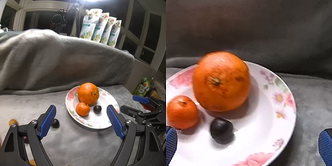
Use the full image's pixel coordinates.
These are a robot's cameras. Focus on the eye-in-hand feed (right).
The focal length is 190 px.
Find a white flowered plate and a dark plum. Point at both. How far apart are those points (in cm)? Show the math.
White flowered plate: at (269, 125), depth ≈ 20.5 cm
Dark plum: at (221, 130), depth ≈ 19.9 cm
Gap across the image ≈ 5.3 cm
Depth gap = 20.5 − 19.9 = 0.6 cm
Straight-line distance = √(gap across the image² + depth gap²) = √(5.3² + 0.6²) = 5.3 cm
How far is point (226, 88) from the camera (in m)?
0.206
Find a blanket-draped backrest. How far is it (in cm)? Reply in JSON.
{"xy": [245, 0], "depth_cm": 23.4}
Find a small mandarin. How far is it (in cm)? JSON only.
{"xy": [182, 112], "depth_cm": 20.1}
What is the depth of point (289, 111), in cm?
20.0
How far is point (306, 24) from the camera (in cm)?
23.7
